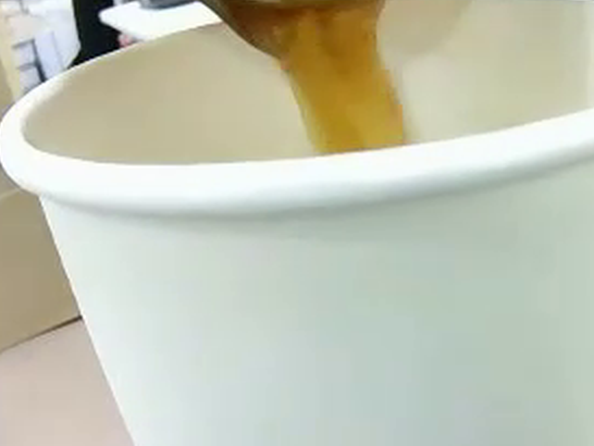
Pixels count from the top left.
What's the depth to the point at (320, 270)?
The depth is 0.067 m.
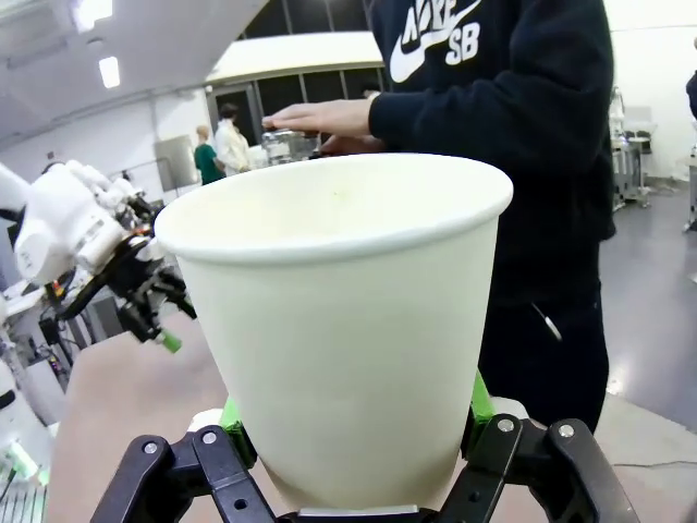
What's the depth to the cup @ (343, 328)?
The depth is 0.070 m.
